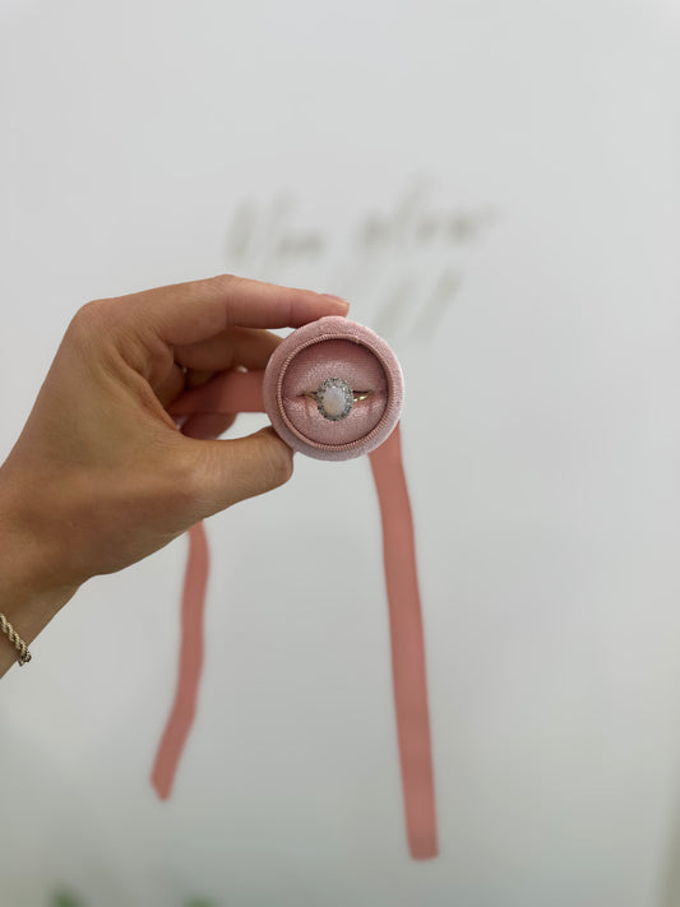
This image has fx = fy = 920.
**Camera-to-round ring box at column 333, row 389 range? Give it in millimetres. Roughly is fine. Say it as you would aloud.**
two hundred ninety-six millimetres

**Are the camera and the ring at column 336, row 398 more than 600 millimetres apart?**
no

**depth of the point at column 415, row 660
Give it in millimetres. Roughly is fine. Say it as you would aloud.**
four hundred one millimetres

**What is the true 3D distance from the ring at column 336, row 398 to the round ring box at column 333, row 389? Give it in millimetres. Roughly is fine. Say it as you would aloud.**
three millimetres

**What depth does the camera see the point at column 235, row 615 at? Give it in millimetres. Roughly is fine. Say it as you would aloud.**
four hundred ten millimetres

